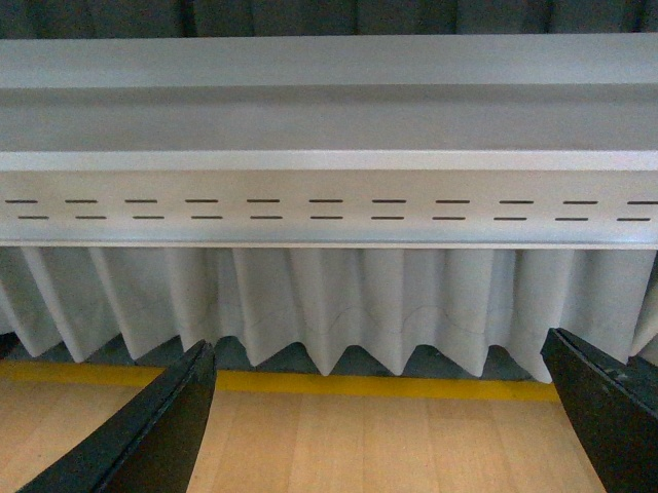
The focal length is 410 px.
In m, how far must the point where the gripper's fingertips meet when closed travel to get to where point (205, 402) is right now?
0.039

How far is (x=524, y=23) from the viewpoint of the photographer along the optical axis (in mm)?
536

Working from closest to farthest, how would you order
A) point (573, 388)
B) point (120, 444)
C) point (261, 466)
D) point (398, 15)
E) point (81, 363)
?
point (120, 444) < point (573, 388) < point (398, 15) < point (261, 466) < point (81, 363)

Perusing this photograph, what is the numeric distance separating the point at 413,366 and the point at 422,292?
149mm

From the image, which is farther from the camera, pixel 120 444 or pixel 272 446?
pixel 272 446

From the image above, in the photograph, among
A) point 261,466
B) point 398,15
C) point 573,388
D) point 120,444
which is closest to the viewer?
point 120,444

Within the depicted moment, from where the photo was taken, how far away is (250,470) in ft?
2.197

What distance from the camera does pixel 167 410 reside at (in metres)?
0.077

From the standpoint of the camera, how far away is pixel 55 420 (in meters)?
0.734

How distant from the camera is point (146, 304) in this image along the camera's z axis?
0.818m

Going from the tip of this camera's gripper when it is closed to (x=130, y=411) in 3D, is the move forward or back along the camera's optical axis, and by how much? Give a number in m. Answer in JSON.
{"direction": "back", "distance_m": 0.026}

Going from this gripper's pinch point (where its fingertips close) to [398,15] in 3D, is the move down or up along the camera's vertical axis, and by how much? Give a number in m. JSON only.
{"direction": "up", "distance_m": 0.334}

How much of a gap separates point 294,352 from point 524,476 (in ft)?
1.503

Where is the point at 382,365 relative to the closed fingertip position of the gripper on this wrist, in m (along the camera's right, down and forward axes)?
(0.099, 0.205, 0.718)

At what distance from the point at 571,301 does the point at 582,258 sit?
0.089 metres

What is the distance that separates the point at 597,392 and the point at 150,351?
888 mm

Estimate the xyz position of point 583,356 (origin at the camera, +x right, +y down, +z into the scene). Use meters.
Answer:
(0.053, 0.022, 0.085)

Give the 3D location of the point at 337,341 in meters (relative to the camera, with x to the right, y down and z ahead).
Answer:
(0.016, 0.177, 0.805)

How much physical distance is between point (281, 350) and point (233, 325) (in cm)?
11.0

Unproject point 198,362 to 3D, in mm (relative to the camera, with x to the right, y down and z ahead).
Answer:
(-29, 24, 90)

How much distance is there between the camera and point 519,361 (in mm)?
792

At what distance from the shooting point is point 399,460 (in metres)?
0.683

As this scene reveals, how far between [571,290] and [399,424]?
395 mm

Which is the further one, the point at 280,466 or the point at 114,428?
the point at 280,466

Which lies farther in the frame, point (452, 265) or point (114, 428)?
point (452, 265)

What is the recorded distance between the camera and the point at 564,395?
92mm

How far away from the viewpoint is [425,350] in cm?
82.6
